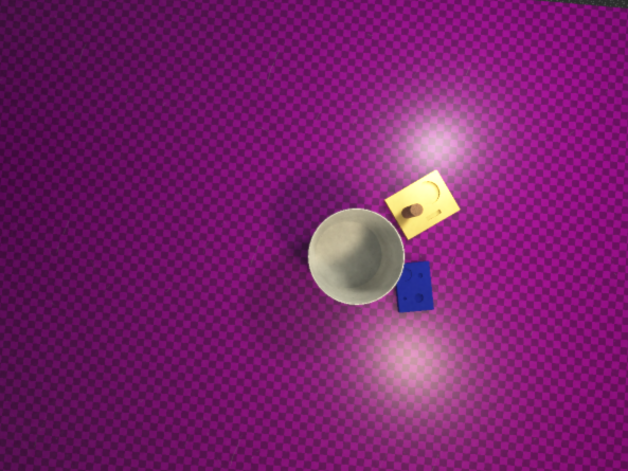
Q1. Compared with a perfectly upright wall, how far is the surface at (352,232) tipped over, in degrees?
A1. 90 deg.

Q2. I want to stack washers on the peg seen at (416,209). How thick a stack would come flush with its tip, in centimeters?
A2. 7 centimeters.

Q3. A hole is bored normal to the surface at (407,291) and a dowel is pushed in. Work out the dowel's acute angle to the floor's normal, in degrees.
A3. 1 deg.

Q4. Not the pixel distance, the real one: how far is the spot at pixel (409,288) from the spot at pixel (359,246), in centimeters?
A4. 12 centimeters.

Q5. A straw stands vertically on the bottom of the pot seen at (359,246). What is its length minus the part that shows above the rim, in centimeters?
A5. 12 centimeters.

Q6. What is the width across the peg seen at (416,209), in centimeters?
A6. 2 centimeters.

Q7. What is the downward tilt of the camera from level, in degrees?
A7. 88 deg.

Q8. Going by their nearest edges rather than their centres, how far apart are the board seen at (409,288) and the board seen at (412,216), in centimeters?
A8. 4 centimeters.

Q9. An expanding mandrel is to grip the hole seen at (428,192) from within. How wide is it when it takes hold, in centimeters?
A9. 4 centimeters.

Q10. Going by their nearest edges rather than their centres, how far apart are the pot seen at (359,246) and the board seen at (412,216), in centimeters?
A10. 4 centimeters.

